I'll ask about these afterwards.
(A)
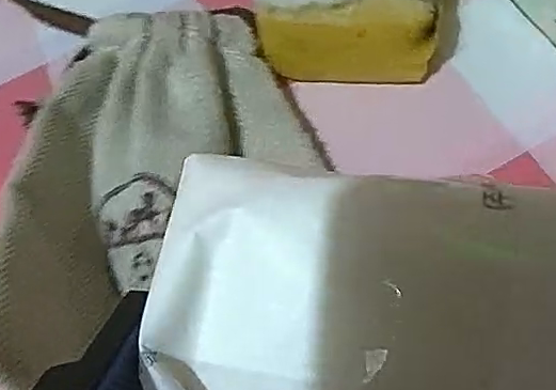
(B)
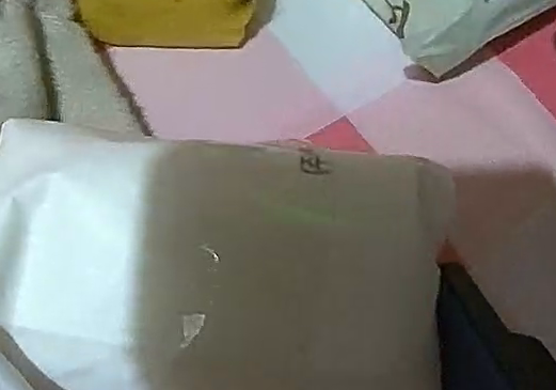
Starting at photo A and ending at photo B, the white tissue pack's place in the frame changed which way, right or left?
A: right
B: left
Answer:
B: left
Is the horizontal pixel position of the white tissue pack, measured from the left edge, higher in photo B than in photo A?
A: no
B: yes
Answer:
A: no
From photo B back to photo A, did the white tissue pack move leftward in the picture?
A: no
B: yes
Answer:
A: no
